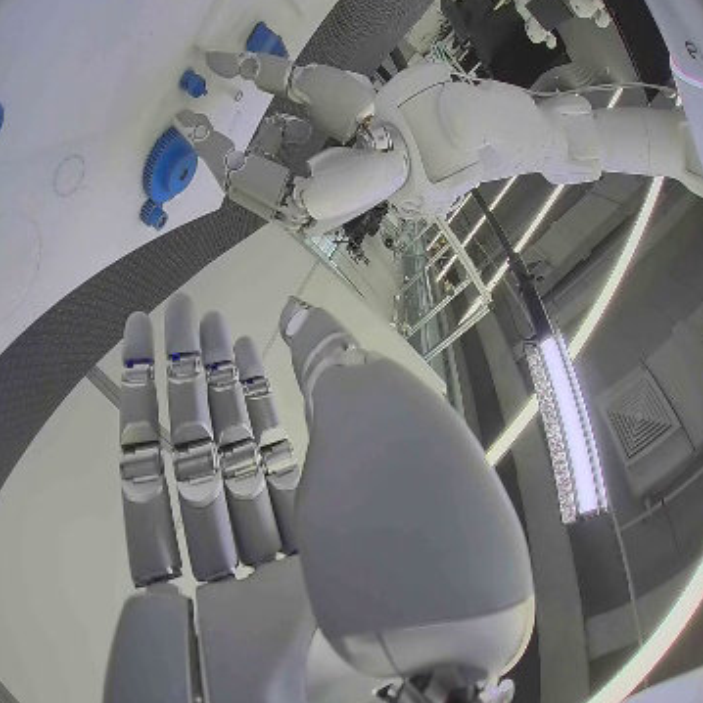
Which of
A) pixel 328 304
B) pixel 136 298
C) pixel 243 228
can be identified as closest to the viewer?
pixel 136 298

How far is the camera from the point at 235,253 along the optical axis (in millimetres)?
1056

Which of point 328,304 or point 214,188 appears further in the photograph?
point 328,304

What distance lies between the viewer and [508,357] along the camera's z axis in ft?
7.814

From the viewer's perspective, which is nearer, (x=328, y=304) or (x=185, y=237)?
(x=185, y=237)

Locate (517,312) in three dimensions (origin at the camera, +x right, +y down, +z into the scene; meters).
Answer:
(1.695, -0.358, 2.409)

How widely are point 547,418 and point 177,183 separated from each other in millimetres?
724

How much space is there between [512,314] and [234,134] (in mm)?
2862

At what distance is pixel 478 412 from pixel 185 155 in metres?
2.683

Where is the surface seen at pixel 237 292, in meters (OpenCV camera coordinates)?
(-0.466, -0.204, 1.027)

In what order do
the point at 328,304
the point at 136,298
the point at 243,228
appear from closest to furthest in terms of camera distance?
the point at 136,298, the point at 243,228, the point at 328,304

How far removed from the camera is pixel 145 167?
0.156m

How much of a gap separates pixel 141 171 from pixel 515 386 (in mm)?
2685

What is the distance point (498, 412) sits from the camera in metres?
2.238

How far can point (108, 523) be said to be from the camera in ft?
1.853

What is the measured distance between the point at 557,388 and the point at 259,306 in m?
1.061

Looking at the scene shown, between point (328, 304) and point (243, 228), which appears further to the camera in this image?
point (328, 304)

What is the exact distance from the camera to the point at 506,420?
215.3cm

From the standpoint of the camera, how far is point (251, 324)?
1.042 m

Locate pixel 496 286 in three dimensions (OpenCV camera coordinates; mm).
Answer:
(1654, -624, 2770)

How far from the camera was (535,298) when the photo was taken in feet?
2.012

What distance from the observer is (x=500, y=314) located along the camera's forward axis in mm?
2627

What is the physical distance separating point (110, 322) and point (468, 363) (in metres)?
2.940
